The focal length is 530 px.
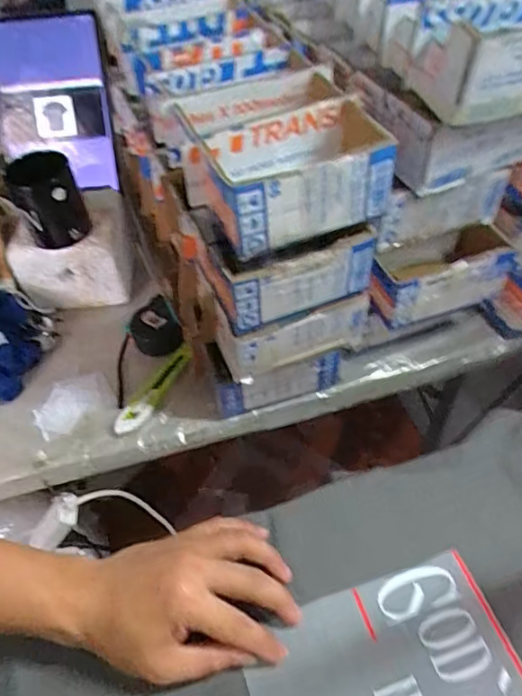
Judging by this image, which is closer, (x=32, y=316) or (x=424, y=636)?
(x=424, y=636)

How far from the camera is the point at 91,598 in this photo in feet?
1.16

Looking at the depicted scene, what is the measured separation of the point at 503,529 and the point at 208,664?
264 mm

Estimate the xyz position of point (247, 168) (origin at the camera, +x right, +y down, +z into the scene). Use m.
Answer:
(-0.013, -0.177, 0.519)

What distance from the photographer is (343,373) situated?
70.5cm

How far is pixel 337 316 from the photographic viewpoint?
0.56 meters

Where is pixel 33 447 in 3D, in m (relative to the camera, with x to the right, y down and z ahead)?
(-0.282, 0.123, 0.652)

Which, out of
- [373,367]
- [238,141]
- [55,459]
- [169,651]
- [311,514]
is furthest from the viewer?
[373,367]

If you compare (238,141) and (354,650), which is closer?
(354,650)

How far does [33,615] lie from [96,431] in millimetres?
336

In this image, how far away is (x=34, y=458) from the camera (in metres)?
0.64

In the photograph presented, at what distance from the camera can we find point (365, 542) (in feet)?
1.46

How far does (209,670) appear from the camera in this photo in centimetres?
35.6

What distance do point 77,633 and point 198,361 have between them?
40.5cm

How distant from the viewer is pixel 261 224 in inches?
18.02

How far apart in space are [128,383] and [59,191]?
260 mm

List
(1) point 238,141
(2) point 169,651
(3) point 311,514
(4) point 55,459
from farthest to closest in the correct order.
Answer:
(4) point 55,459 → (1) point 238,141 → (3) point 311,514 → (2) point 169,651

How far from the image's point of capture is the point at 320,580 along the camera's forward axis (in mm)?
438

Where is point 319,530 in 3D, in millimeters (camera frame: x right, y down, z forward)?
(49, 156, 446)

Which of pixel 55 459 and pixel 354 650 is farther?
pixel 55 459

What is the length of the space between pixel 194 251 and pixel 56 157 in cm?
23.1

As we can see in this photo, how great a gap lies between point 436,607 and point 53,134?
0.82 m

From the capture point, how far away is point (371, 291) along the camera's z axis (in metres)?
0.57
